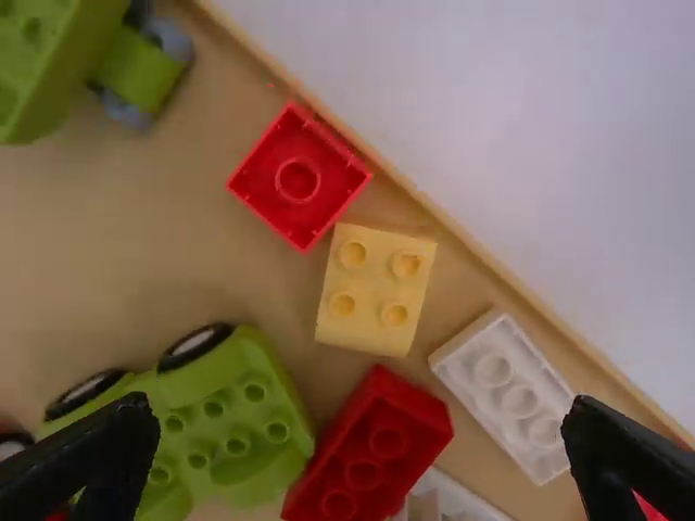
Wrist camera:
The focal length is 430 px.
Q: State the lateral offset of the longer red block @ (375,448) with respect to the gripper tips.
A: 0.6 cm to the right, approximately.
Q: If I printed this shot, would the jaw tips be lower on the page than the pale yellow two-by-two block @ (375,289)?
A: Yes.
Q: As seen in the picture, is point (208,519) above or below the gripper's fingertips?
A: In the picture, point (208,519) is below the gripper's fingertips.
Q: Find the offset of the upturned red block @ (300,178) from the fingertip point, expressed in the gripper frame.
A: Shift 1.7 cm to the left, 4.0 cm up and 5.3 cm forward.
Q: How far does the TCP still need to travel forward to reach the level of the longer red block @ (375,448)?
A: About 3.2 cm.
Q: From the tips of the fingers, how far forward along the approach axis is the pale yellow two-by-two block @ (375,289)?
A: I'd say 4.5 cm.
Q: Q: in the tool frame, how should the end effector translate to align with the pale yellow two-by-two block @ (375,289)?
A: The offset is 0.5 cm to the right and 0.8 cm up.
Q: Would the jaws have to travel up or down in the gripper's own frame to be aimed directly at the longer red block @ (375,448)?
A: To aim directly at the longer red block @ (375,448), the end effector must shift, in its own frame, down.
